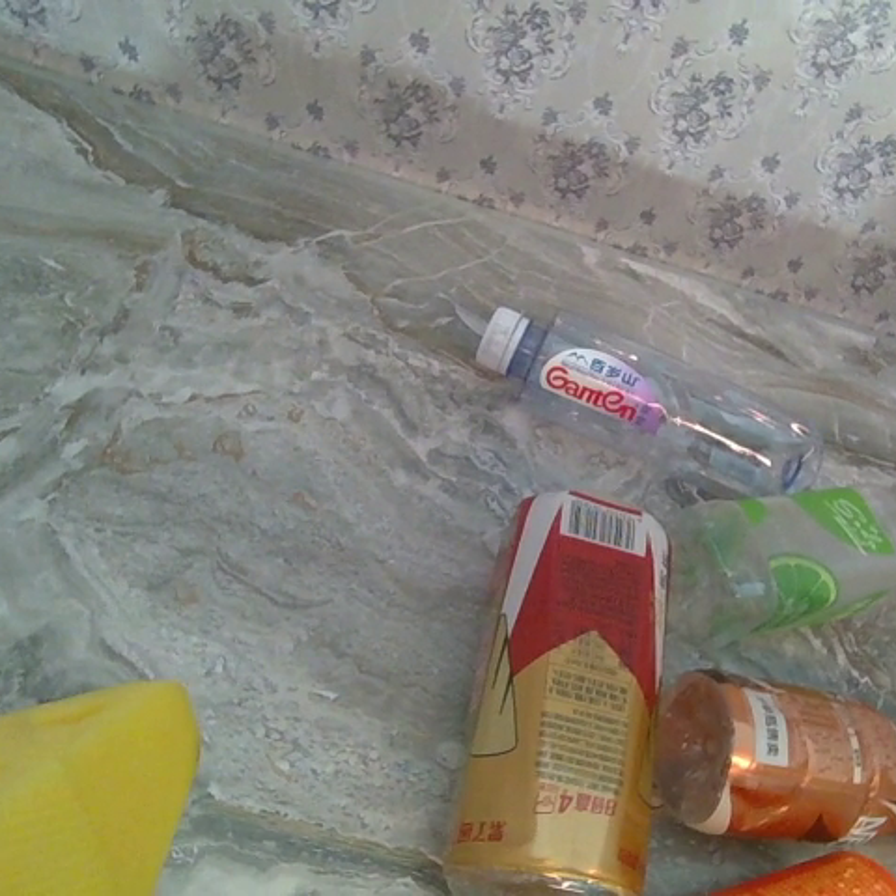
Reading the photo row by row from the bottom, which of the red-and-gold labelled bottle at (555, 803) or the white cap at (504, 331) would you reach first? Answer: the red-and-gold labelled bottle
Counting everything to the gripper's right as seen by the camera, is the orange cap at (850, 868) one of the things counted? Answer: yes
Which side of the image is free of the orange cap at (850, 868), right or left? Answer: left
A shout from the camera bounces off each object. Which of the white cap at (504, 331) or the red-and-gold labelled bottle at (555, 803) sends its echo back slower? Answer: the white cap
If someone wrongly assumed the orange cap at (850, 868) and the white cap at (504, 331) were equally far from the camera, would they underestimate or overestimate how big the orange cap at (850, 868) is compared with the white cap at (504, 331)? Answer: overestimate
